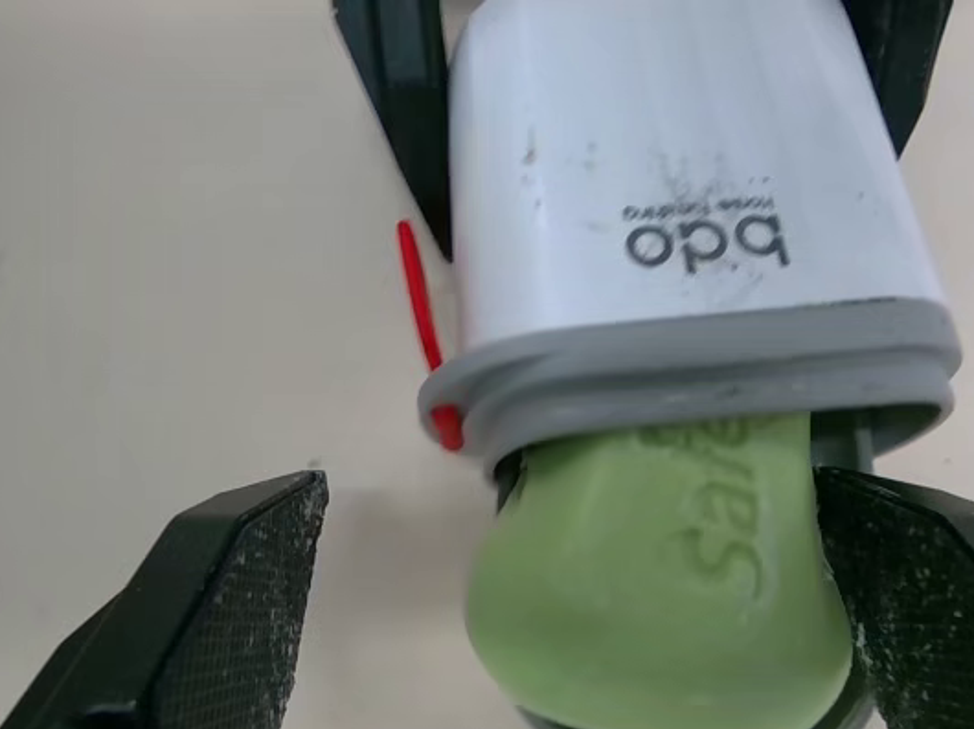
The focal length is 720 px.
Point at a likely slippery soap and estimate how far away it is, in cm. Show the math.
Position in the image: (673, 588)
Edges: (468, 616), (828, 576)
Size in pixels = √((828 - 468)² + (616 - 576)²) = 362 px
Actual size ≈ 4.4 cm
Distance from the camera = focal length · actual size / size in pixels = 720 · 4.4 / 362 = 8.8 cm
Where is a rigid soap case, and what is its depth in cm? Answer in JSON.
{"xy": [682, 184], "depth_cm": 9.0}
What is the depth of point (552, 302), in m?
0.084
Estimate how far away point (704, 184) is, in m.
0.090
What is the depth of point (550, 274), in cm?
8.6
